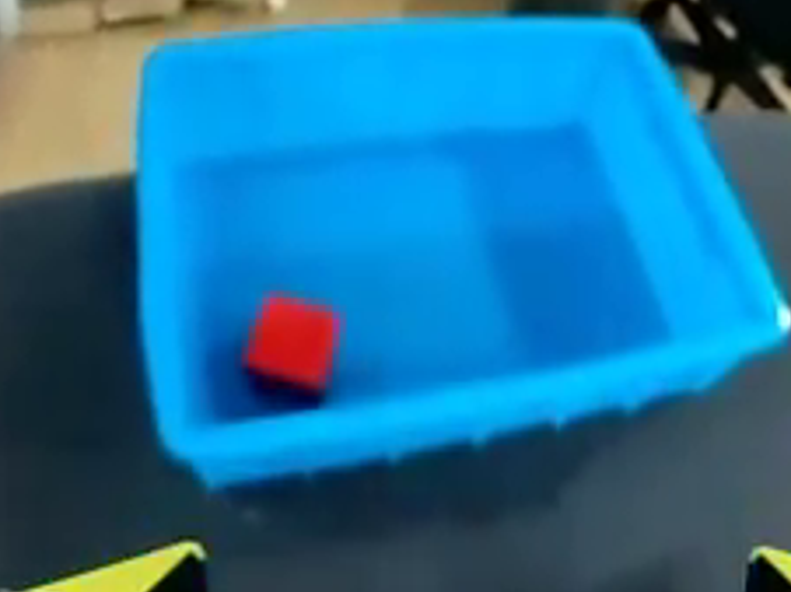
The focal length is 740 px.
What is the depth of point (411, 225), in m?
0.335
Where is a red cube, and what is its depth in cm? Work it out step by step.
Position in the image: (295, 341)
Opposite edges: (280, 390), (303, 298)
Size in the image = sqrt((303 - 280)**2 + (390 - 298)**2) = 95 px
Physical size ~ 3.5 cm
Distance from the camera = focal length * physical size / size in the image = 740 * 3.5 / 95 = 27.3 cm
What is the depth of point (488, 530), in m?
0.277
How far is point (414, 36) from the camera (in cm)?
30.1
